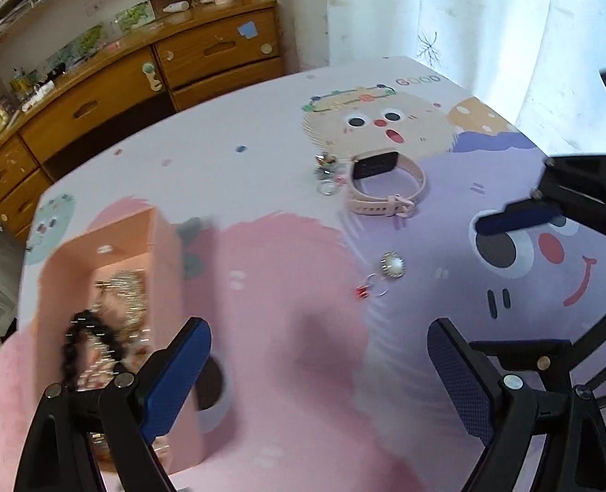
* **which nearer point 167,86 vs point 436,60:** Point 436,60.
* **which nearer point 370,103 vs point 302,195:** Point 302,195.
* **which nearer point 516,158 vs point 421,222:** Point 421,222.
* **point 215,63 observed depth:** 64.7 centimeters.
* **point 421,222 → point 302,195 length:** 10.1 centimeters.
